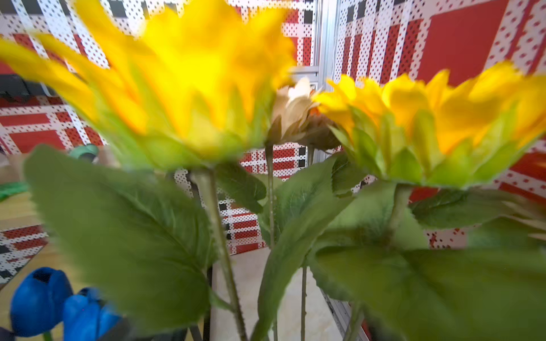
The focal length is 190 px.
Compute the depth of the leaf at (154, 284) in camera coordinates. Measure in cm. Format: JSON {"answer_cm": 6.6}
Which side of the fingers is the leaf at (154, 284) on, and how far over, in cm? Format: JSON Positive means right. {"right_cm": -4.2}
